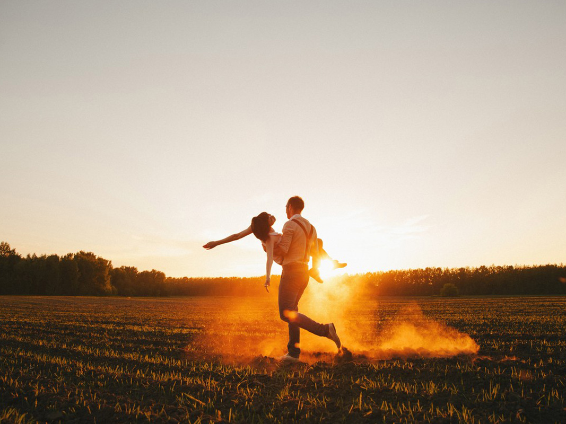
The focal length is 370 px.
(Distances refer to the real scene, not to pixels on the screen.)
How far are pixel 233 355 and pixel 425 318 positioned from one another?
41.4ft

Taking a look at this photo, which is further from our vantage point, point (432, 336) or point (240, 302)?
point (240, 302)

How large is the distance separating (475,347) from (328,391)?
4084mm

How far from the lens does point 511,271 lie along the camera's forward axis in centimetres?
6392

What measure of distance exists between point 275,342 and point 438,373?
15.0 ft

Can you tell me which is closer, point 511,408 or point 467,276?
point 511,408

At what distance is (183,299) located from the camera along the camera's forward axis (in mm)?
57266

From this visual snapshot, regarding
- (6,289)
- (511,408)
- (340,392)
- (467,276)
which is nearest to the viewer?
(511,408)

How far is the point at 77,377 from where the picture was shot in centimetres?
512

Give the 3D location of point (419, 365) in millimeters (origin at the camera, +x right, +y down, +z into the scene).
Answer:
(2020, 2281, 5374)

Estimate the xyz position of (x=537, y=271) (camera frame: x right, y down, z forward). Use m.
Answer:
(43.59, 10.34, 62.24)

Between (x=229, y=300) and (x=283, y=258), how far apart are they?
172 feet

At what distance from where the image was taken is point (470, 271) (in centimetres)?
6638

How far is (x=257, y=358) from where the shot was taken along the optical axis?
20.9 feet

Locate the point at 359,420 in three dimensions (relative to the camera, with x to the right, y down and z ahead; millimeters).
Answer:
(700, 1901, 3317)

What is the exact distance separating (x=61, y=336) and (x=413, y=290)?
62.3 metres

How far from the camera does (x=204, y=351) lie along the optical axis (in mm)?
7530

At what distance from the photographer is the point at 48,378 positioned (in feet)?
16.5

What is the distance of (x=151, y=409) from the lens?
147 inches

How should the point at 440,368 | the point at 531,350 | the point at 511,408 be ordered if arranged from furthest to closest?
the point at 531,350
the point at 440,368
the point at 511,408

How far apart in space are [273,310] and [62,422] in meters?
23.5

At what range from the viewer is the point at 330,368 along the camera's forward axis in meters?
5.30

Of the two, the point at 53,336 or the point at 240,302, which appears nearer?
the point at 53,336
